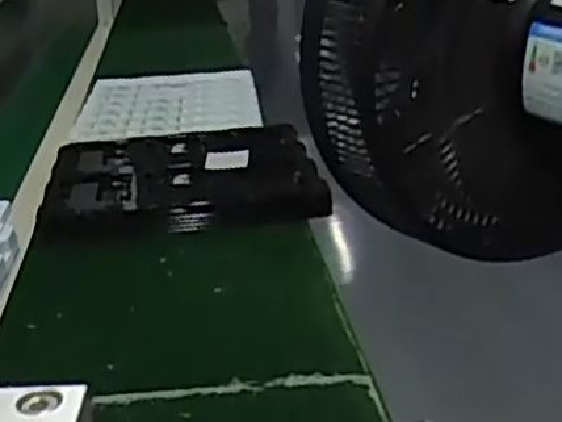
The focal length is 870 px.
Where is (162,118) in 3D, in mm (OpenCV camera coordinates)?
(-187, -145, 1358)

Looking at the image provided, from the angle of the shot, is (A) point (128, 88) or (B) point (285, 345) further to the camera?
(A) point (128, 88)

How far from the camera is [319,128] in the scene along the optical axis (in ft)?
2.034

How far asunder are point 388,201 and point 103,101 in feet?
2.920

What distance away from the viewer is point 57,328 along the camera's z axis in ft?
2.412

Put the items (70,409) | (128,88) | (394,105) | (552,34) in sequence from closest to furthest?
(70,409), (552,34), (394,105), (128,88)

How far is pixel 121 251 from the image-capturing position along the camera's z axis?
0.836 m

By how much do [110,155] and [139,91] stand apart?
1.409 feet

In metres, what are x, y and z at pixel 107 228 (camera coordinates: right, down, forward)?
(-0.178, 0.018, 0.878)

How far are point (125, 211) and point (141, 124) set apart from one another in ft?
1.457

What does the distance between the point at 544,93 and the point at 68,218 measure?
49.5 centimetres

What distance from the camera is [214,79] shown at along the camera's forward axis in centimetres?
147.4

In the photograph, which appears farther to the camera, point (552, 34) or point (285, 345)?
point (285, 345)

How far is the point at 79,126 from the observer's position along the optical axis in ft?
4.374

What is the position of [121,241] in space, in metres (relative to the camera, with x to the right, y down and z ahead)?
(-0.159, 0.030, 0.856)

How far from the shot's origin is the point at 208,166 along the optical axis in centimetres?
103.8

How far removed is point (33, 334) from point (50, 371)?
0.122 ft

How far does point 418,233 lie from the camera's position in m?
0.670

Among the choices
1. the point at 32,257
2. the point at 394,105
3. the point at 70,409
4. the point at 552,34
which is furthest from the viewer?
the point at 32,257

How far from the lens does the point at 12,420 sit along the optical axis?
18.1 cm

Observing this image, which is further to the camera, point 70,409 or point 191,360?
point 191,360

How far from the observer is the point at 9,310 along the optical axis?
73.4cm

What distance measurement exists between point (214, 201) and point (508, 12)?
39.7 cm
